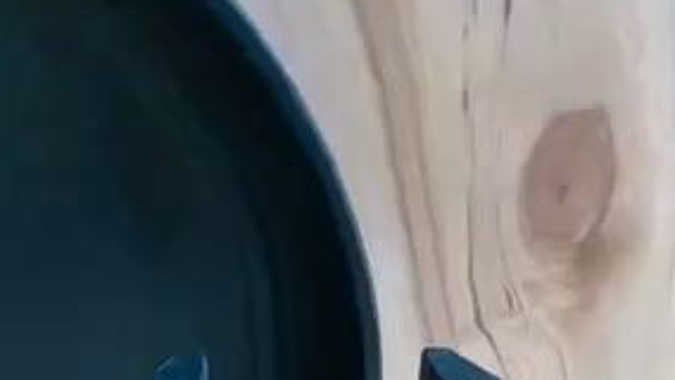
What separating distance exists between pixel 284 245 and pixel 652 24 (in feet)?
0.231

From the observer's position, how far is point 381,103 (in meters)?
0.134

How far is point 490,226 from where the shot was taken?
14.3 centimetres

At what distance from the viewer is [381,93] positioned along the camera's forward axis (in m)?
0.134

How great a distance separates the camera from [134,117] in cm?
12.8

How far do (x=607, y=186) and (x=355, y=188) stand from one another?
0.044 metres

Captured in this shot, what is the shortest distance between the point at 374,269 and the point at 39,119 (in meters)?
0.065

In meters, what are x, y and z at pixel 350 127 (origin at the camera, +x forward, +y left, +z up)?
(0.135, -0.002, 0.011)

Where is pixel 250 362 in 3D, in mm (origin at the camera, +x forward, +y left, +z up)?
(141, 16, -32)

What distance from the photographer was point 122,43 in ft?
0.407

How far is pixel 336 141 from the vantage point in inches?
5.32

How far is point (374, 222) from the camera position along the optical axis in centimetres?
14.0

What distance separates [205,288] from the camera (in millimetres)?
137

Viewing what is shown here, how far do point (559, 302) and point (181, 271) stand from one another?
0.071 metres

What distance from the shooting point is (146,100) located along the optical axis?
0.127 metres

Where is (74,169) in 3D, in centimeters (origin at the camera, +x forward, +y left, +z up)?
(13.0, 4.6, 0.4)

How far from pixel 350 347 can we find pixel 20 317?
0.201 ft

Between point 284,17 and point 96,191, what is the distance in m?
0.043
